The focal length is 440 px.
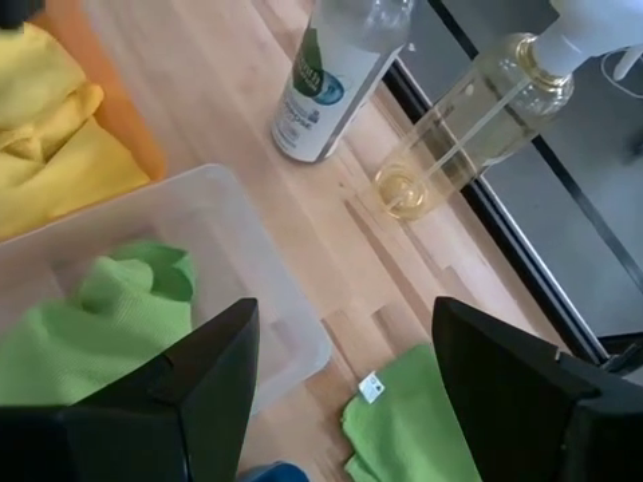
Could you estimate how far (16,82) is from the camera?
327 millimetres

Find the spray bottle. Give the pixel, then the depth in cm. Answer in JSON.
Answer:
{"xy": [544, 81], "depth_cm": 29.3}

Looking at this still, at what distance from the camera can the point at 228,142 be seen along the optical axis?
44.2 cm

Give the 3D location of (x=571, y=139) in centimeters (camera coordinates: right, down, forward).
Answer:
(110.4, -44.8, 195.4)

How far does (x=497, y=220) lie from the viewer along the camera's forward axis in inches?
19.64

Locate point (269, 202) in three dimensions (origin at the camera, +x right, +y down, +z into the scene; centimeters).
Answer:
(-5.2, -3.8, 43.4)

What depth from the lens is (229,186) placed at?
1.190 feet

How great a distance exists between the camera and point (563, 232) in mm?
1756

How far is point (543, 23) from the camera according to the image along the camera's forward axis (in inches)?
85.67

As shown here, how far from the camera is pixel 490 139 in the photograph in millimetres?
335

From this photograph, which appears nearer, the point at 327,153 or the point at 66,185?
the point at 66,185

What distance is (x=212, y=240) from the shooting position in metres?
0.398

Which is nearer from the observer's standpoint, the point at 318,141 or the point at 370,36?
the point at 370,36

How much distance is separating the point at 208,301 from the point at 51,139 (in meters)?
0.183

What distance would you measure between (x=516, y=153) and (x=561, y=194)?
255 mm

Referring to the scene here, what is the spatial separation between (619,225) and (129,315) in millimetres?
2122

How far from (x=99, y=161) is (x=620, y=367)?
0.550m

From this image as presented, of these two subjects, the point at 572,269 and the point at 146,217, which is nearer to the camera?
the point at 146,217
